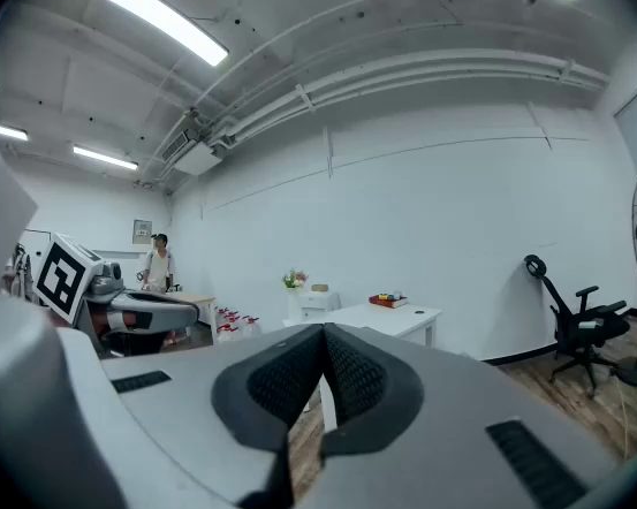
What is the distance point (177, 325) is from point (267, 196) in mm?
2358

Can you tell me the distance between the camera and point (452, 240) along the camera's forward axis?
1.305 metres

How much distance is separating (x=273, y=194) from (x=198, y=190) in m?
2.367

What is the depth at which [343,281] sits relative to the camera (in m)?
1.783

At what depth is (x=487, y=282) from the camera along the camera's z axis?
45.21 inches

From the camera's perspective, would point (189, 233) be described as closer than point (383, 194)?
No

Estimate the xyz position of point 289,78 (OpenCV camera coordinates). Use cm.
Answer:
(-39.5, -217.4, 154.8)

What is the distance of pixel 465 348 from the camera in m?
1.216

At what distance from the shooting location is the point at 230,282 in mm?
2624

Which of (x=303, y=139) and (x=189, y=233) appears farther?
(x=189, y=233)

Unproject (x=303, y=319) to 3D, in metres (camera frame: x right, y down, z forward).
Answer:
(-0.107, 0.461, 1.202)

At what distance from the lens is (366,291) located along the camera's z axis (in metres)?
1.674

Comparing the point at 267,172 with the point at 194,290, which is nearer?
the point at 267,172

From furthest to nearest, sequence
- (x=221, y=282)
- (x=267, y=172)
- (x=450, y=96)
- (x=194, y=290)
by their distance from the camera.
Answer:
(x=194, y=290) > (x=221, y=282) > (x=267, y=172) > (x=450, y=96)

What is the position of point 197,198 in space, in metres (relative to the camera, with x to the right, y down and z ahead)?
(-2.661, -1.169, 3.278)

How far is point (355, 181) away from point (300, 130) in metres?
1.207

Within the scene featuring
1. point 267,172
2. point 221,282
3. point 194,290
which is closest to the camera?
point 267,172

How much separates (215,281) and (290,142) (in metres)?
2.581

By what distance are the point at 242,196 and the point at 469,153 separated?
300.4cm

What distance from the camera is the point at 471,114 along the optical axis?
111.0 cm

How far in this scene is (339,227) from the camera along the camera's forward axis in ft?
5.926

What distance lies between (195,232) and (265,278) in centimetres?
225.3

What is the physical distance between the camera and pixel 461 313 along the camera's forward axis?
1.257 metres
